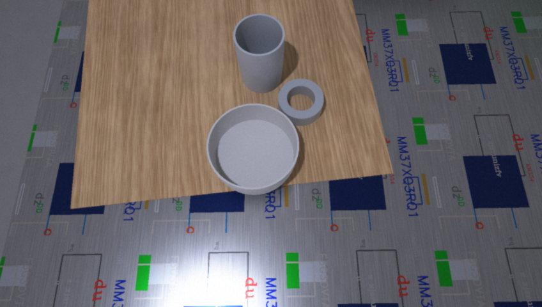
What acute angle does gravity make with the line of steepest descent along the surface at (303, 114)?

89 deg

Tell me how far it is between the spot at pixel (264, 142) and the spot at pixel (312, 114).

63 millimetres

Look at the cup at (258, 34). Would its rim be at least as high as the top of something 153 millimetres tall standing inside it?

no

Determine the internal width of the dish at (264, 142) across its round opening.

92 millimetres

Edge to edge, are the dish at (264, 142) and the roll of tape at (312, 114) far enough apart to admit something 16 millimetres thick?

no

